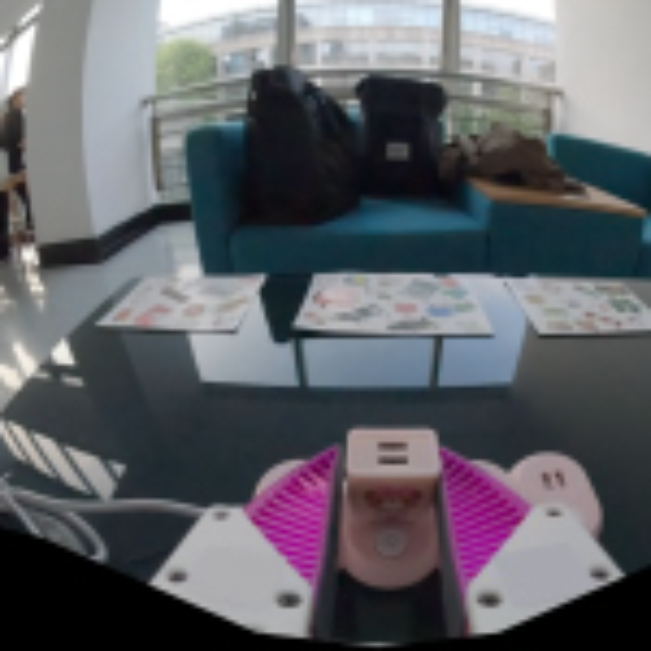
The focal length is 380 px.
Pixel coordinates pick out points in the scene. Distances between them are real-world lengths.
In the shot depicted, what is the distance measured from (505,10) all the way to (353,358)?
3.220m

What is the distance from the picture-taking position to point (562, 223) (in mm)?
734

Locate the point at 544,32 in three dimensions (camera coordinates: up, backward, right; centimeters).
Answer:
(234.1, -193.4, 165.4)

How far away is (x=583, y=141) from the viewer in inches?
45.53

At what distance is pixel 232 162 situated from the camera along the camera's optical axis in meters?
0.840

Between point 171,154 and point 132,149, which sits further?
point 171,154

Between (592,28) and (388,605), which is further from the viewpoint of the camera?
(592,28)

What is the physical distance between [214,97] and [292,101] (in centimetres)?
240.0

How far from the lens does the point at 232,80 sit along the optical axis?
2476 mm

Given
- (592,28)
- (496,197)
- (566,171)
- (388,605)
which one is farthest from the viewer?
(592,28)

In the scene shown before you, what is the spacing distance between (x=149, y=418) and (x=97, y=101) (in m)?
2.693

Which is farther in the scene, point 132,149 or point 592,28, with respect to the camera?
point 132,149

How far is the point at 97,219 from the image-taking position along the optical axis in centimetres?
221.7

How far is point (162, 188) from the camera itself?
9.738ft

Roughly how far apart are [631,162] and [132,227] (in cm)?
316.9

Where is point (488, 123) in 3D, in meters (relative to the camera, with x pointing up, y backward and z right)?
(1.548, -2.417, 1.207)

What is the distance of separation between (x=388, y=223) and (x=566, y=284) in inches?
19.03

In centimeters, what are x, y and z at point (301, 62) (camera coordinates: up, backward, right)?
(204.2, -246.5, -26.2)

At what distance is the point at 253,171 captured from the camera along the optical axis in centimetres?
83.6

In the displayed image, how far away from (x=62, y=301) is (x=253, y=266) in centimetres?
160.6

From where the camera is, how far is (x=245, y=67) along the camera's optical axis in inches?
97.51

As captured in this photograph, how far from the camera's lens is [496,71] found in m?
2.219

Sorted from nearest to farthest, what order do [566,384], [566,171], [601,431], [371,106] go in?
[601,431] < [566,384] < [371,106] < [566,171]
